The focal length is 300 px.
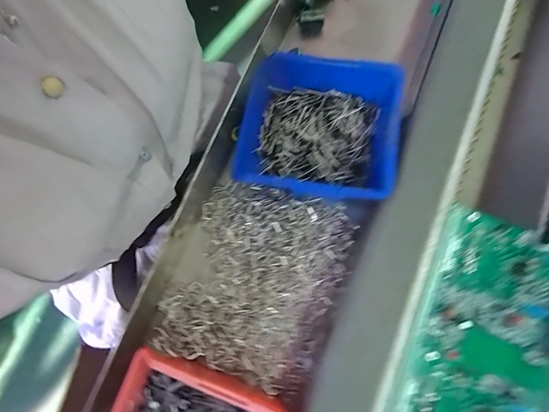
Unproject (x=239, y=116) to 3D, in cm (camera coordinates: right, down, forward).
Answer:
(-3.4, -8.5, 28.3)

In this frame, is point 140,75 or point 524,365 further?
point 524,365

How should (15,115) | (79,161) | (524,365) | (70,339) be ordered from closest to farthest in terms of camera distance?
1. (15,115)
2. (79,161)
3. (524,365)
4. (70,339)

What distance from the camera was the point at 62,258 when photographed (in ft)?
0.608

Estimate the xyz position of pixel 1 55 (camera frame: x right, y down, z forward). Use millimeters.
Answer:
(-130, -72, 141)

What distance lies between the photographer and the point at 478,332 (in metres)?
0.213

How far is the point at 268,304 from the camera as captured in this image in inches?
10.54

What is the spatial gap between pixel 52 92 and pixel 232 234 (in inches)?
6.79

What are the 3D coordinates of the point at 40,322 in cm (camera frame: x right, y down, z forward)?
(-79.1, 39.3, 99.9)

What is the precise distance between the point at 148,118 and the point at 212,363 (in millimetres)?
207

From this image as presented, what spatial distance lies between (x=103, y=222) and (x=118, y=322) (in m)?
0.187

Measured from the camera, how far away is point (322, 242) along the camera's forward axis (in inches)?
10.72

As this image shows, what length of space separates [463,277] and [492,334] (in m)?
0.044

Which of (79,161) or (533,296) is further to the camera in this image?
(533,296)

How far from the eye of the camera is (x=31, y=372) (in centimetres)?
92.1

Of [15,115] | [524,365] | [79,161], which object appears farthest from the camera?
[524,365]

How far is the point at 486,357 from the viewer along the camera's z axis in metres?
0.210

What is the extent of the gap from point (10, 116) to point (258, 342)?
9.17 inches

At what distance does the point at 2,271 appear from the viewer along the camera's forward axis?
0.162 metres

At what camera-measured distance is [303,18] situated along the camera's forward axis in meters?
0.322

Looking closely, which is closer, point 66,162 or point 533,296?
point 66,162

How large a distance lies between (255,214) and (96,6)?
0.599 feet

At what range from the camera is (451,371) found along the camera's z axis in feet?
0.687
